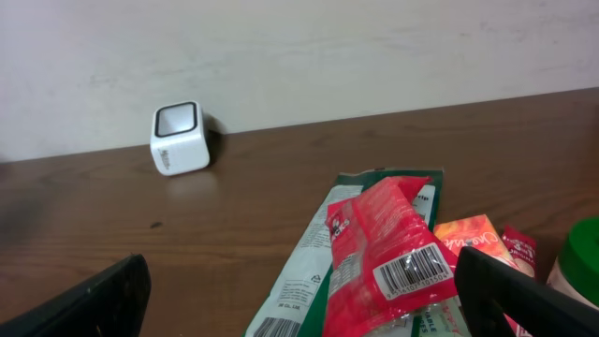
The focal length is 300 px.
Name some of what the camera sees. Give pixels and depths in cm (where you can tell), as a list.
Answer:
- red packet (388, 244): 20.0 cm
- green-lidded jar (585, 262)
- orange packet (473, 235): 26.4 cm
- white scanner (179, 139): 48.5 cm

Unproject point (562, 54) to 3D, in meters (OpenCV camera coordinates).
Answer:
(0.480, -0.203, 0.542)

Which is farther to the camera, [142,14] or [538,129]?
[142,14]

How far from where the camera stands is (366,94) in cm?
58.4

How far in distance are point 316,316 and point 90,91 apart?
2.015 ft

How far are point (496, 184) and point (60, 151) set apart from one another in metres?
0.829

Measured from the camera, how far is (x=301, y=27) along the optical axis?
1.720ft

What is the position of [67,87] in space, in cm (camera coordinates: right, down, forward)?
(-44.8, -15.6, 58.9)

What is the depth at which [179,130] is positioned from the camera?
19.64 inches

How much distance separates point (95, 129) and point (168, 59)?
0.782ft

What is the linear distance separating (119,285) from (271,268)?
24.7 cm

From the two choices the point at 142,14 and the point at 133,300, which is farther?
the point at 142,14

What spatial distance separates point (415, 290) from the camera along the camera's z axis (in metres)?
0.182

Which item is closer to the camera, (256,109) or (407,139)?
(407,139)

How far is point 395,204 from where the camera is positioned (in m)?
0.218

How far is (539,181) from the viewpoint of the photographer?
36.4cm

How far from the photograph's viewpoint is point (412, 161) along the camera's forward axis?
0.443 metres

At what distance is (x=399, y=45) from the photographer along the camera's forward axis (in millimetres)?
537
